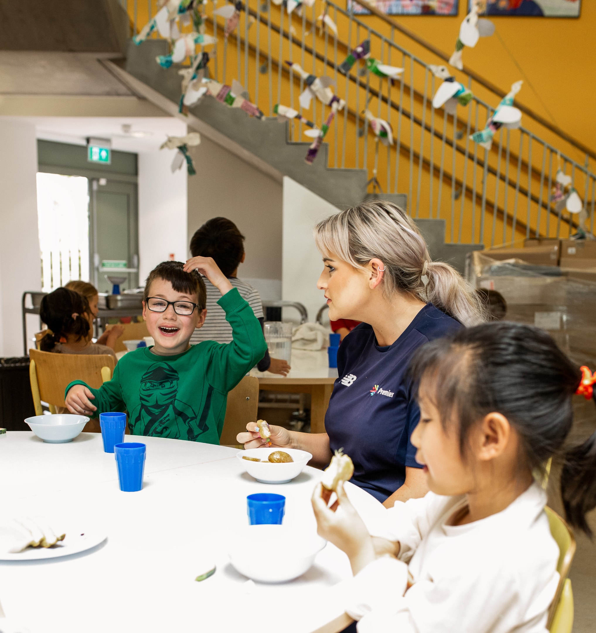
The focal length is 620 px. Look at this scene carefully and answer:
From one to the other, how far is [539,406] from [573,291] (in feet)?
10.3

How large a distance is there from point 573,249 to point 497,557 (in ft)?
12.1

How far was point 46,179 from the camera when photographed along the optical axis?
824cm

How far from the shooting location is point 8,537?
3.01ft

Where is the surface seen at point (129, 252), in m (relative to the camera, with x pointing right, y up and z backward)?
(-2.45, 0.93, -8.95)

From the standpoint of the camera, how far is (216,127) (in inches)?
196

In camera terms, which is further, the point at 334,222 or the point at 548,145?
the point at 548,145

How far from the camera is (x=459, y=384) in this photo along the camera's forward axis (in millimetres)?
789

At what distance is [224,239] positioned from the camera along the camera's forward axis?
2.83 meters

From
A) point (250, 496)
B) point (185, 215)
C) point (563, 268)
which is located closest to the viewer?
point (250, 496)

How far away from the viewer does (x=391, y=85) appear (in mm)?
6047

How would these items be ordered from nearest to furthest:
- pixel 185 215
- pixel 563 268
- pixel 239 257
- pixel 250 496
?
pixel 250 496
pixel 239 257
pixel 563 268
pixel 185 215

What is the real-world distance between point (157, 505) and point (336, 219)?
2.52 ft

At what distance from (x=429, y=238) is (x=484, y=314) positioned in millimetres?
3344

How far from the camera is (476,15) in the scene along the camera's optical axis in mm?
4148

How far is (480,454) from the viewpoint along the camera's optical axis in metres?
0.77

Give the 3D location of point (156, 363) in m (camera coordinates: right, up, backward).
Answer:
(-0.42, -0.14, -1.82)

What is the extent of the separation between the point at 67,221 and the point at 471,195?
5440 millimetres

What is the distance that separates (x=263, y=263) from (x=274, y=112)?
1.91m

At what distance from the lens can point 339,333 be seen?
3.46m

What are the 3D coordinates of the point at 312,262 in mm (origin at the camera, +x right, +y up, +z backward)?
(121, 463, -5258)

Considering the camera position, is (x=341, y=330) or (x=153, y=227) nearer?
(x=341, y=330)

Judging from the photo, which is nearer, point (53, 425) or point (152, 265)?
point (53, 425)
